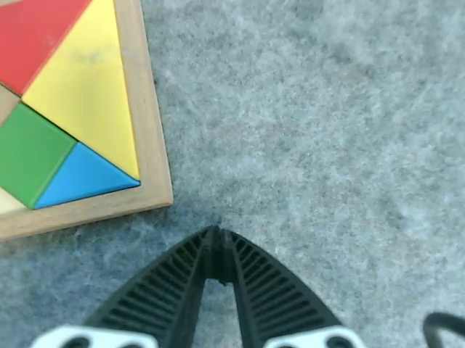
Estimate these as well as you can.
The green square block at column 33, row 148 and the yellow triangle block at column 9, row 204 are 3 cm apart.
